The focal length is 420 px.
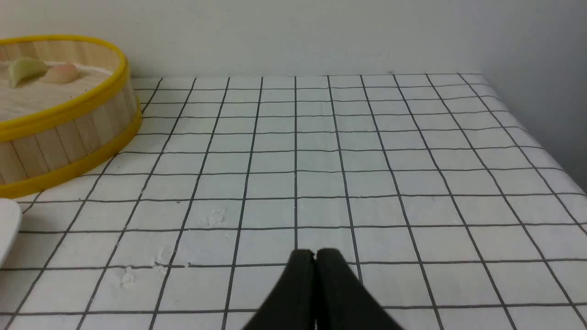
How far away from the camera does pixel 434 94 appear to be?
534 millimetres

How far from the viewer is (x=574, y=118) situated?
64.7 centimetres

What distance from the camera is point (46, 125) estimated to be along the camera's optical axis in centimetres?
36.2

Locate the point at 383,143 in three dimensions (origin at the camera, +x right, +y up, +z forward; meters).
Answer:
(0.086, 0.031, 0.443)

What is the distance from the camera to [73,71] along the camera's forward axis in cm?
51.1

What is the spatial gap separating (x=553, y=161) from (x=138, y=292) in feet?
1.29

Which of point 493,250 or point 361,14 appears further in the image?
point 361,14

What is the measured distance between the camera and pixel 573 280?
0.967 feet

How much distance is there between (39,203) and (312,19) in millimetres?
384

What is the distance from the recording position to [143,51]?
575mm

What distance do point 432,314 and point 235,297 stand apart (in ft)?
0.43

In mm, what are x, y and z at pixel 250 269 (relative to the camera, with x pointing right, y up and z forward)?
(-38, -71, 306)

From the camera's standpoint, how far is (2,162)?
0.35 meters

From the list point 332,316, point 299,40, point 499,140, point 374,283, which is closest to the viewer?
point 332,316

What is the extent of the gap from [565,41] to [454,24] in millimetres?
161

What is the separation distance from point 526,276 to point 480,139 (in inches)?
7.44

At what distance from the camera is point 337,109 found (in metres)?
0.50

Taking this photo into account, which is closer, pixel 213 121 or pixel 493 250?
pixel 493 250

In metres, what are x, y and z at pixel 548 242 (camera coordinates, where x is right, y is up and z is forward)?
(0.191, -0.054, 0.324)

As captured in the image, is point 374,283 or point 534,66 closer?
point 374,283

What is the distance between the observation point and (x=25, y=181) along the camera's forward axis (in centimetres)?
37.0

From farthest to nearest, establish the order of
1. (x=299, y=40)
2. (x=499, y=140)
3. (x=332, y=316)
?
(x=299, y=40)
(x=499, y=140)
(x=332, y=316)

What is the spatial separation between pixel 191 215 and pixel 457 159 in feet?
0.85
